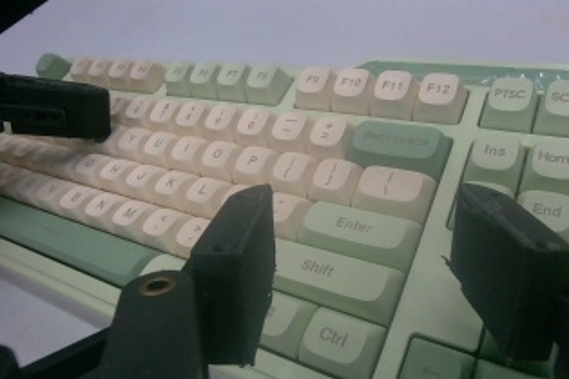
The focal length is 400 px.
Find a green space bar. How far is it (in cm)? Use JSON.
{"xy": [109, 258], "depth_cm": 15.7}
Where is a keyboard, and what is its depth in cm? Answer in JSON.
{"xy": [365, 138], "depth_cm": 15.1}
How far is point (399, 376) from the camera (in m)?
0.110
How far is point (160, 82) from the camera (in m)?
0.224
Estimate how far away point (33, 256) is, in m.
0.176
